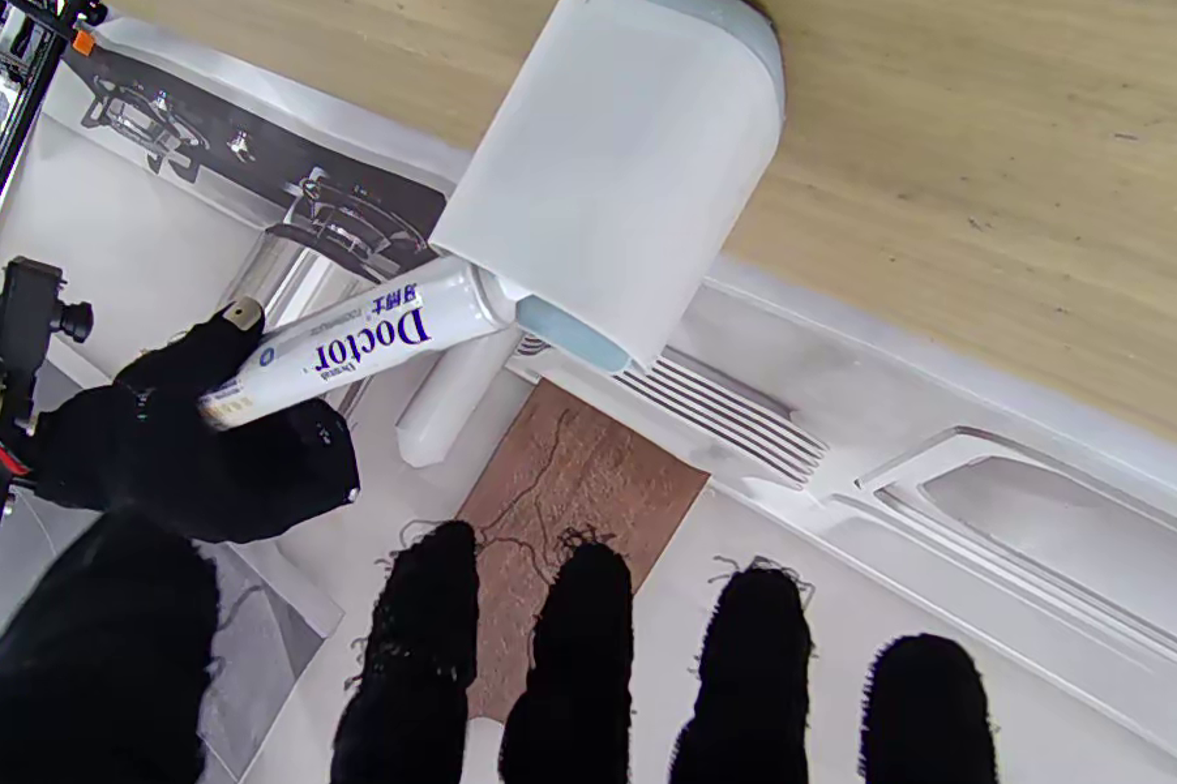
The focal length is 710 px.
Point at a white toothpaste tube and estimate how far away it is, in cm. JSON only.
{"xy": [433, 309], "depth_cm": 26.7}
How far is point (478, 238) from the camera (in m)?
0.250
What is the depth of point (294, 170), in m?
0.750
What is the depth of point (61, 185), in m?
0.916
